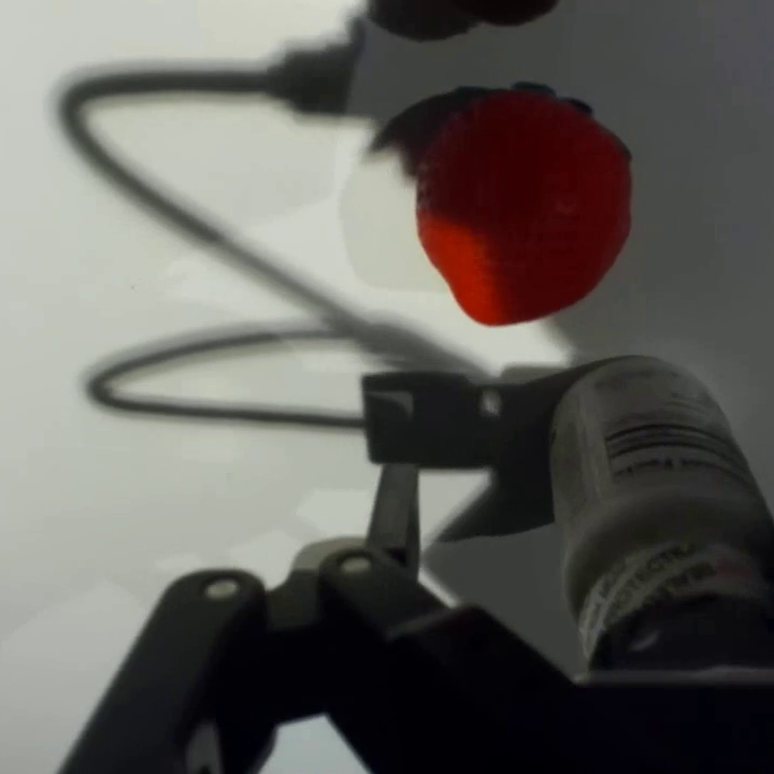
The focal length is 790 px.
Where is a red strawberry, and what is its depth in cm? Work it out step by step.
Location: (521, 205)
Edge pixels: (431, 263), (618, 140)
Span in pixels = sqrt((618 - 431)**2 + (263 - 140)**2) = 224 px
Actual span ~ 4.3 cm
Distance from the camera = focal length * actual span / span in pixels = 790 * 4.3 / 224 = 15.2 cm
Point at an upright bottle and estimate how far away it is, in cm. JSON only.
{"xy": [662, 461], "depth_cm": 17.2}
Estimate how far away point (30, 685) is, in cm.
29.8
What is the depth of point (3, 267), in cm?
20.5
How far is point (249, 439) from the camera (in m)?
0.23
